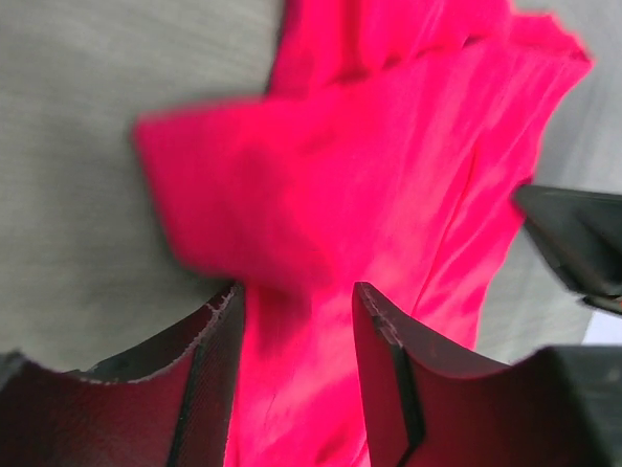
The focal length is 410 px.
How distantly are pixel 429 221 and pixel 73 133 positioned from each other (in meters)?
0.153

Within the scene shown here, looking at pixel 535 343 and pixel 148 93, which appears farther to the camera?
pixel 535 343

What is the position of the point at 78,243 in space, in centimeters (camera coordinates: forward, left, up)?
(11.1, 6.3, -0.3)

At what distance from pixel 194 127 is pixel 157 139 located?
0.43 inches

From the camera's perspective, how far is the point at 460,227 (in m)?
0.220

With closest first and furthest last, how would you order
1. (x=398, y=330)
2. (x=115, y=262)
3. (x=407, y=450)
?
(x=407, y=450) → (x=398, y=330) → (x=115, y=262)

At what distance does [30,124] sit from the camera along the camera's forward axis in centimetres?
9.7

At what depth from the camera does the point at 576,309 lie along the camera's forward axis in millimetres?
479

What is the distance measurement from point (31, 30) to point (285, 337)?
0.385ft

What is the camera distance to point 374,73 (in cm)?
14.9

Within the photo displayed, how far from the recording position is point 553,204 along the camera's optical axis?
246 millimetres

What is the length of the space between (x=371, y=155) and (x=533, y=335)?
0.335m

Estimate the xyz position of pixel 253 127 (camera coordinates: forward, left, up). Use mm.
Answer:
(126, 18, 33)

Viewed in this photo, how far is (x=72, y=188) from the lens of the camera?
10.6 centimetres

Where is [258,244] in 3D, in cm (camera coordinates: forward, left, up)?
(13.6, 1.7, -0.4)

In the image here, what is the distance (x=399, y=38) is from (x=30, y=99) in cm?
12.0

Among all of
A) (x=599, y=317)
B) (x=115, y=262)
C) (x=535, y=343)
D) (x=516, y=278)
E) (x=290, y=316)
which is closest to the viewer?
(x=115, y=262)

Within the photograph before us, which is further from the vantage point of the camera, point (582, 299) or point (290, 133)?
point (582, 299)

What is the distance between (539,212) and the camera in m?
0.246

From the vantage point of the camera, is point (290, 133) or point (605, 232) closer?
point (290, 133)

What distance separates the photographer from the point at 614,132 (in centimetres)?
38.8

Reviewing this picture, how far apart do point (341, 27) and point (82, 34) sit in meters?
0.080

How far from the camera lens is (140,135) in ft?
0.370
